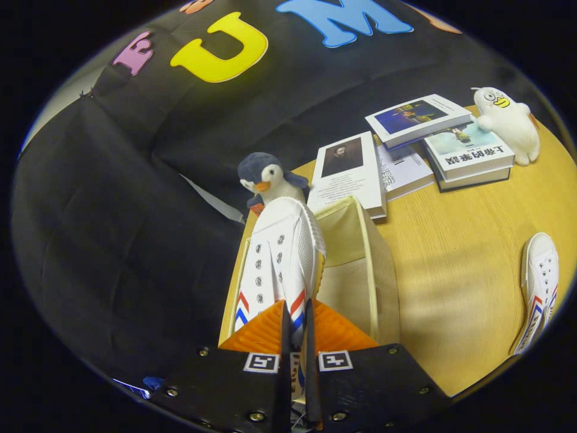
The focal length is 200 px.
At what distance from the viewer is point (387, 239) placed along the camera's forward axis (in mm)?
337

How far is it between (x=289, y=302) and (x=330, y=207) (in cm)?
15.3

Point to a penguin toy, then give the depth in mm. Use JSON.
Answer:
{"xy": [270, 179], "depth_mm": 426}

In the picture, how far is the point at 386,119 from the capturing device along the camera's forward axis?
1.271 ft

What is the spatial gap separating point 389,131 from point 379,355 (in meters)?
0.45

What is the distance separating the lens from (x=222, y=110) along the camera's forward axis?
0.61 m

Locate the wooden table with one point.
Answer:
(466, 264)

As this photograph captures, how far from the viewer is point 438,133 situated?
0.940ft

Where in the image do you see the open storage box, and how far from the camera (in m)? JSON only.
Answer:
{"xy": [355, 264], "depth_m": 0.326}

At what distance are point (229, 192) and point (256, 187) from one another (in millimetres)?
622

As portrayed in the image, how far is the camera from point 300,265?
137mm

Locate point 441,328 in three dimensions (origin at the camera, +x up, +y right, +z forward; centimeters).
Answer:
(-19.3, 23.0, 18.0)

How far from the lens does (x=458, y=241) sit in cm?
23.4

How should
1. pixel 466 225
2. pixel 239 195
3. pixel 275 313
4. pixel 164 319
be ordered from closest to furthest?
pixel 275 313
pixel 466 225
pixel 164 319
pixel 239 195

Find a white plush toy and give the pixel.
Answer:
(508, 123)

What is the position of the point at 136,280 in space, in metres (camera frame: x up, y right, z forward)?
(-0.284, -0.620, 0.577)

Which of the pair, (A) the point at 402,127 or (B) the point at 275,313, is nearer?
(B) the point at 275,313

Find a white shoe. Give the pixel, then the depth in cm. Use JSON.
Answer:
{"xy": [282, 261], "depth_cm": 14.7}

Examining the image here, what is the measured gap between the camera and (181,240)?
0.81m

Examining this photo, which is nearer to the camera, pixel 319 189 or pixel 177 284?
pixel 319 189

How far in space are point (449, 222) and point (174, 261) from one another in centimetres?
96.3

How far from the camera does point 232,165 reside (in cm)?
84.8
